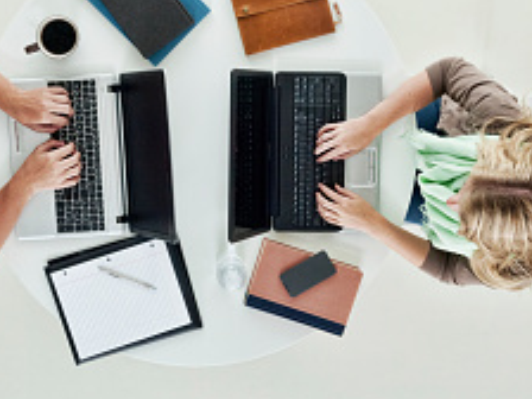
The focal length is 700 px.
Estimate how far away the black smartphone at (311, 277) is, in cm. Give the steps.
Edges: (283, 287), (332, 259)
True span parallel to the image plane ≈ 12.9 cm
Apparent span = sqrt((332 - 283)^2 + (287 - 259)^2) = 56 px
Depth = focal length * true span / apparent span = 700 * 12.9 / 56 = 161.2 cm
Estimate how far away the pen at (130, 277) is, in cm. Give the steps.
Edges: (98, 266), (156, 290)
True span parallel to the image plane ≈ 14.5 cm
Apparent span = sqrt((156 - 98)^2 + (290 - 266)^2) = 63 px
Depth = focal length * true span / apparent span = 700 * 14.5 / 63 = 161.1 cm
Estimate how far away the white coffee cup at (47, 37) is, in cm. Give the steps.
Edges: (24, 46), (76, 46)
True span parallel to the image plane ≈ 11.6 cm
Apparent span = 76 - 24 = 52 px
Depth = focal length * true span / apparent span = 700 * 11.6 / 52 = 156.2 cm
